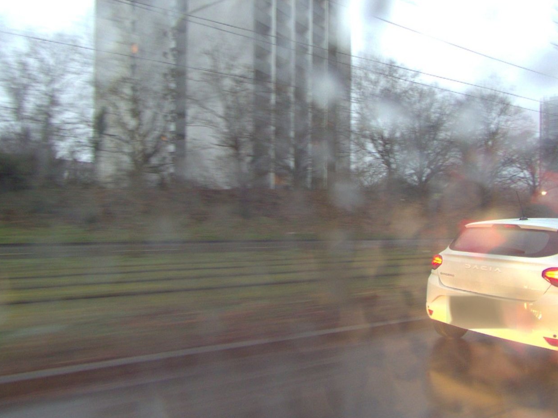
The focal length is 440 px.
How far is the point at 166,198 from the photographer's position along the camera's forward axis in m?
28.0

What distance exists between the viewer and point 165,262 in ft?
39.3

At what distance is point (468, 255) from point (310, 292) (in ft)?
12.3

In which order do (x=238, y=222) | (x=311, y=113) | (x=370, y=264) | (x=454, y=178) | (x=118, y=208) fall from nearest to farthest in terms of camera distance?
(x=311, y=113) < (x=370, y=264) < (x=118, y=208) < (x=238, y=222) < (x=454, y=178)

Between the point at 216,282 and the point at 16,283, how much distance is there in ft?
12.3

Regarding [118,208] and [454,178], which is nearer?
[118,208]

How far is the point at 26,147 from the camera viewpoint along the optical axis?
22.5 metres

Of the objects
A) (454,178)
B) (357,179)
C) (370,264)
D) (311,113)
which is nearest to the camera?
(311,113)

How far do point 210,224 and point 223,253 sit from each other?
11.9 metres

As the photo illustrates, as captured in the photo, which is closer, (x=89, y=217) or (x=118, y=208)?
(x=89, y=217)

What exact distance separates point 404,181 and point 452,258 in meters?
40.5

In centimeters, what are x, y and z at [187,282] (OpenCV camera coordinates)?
(-179, 138, 850)

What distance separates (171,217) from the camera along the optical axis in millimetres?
26263

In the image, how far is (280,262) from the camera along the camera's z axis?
12.3m

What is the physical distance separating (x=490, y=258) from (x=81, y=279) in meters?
7.45

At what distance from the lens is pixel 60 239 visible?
2019 cm

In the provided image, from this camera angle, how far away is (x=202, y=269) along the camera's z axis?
10633mm

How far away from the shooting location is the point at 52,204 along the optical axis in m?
23.6

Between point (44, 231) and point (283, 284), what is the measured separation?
17.3 meters

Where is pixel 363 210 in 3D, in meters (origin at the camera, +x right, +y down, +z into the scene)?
(6.62, 0.13, 35.56)

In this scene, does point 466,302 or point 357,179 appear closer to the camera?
point 466,302

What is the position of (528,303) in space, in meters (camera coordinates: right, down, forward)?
(2.12, 0.77, 3.90)

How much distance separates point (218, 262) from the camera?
1222cm
